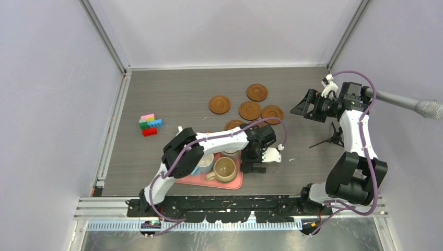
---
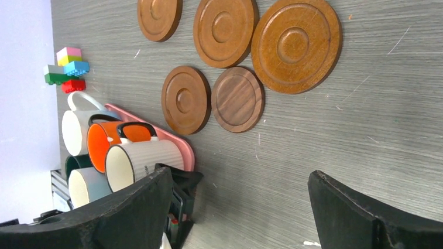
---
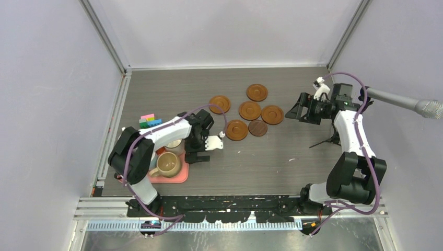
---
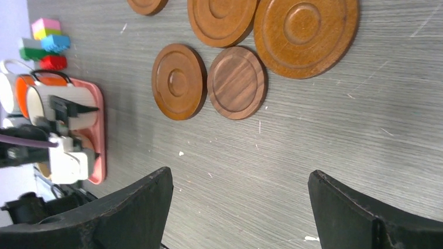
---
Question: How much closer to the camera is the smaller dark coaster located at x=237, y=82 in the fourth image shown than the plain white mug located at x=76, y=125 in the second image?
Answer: 5.8 in.

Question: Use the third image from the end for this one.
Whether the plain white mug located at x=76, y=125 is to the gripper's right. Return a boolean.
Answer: False

